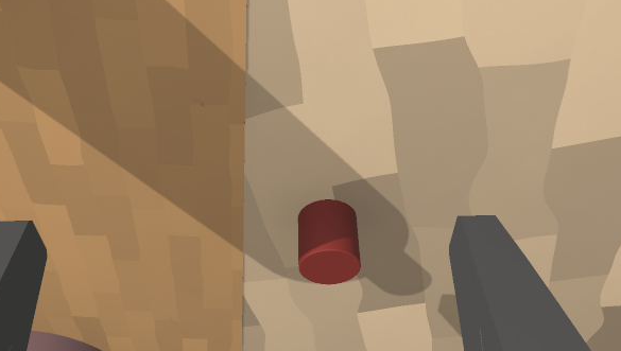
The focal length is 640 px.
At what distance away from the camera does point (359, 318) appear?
291 mm

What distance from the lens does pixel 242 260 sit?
0.255 m

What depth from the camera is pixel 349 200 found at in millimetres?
229

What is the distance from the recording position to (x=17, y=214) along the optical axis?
23.0 centimetres

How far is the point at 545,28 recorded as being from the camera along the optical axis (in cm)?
17.8

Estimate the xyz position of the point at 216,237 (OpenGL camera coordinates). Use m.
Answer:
(-0.036, -0.024, -0.243)

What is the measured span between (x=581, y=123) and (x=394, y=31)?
0.232ft

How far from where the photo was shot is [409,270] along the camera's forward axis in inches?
10.36

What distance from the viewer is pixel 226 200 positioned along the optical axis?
22.7 centimetres

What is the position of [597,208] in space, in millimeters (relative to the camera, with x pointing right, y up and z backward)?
(102, -12, -236)

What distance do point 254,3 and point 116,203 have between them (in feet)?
0.319

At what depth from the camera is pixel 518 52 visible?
184mm

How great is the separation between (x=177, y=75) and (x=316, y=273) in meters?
0.084
